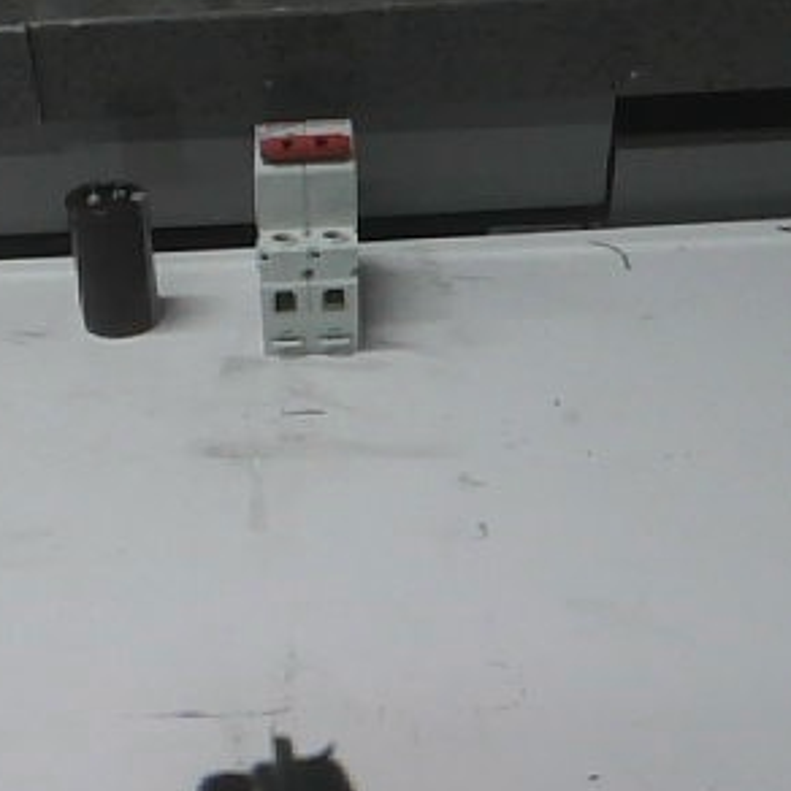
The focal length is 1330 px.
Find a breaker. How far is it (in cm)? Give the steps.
Pixel: (307, 163)
Endpoints: (304, 123), (309, 353)
Apparent span = sqrt((309 - 304)^2 + (353 - 123)^2) = 230 px
Real span: about 8.1 cm
Distance = focal length * real span / apparent span = 1330 * 8.1 / 230 = 46.8 cm
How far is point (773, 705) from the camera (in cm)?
33.3
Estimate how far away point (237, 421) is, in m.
0.463
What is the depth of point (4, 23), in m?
0.518
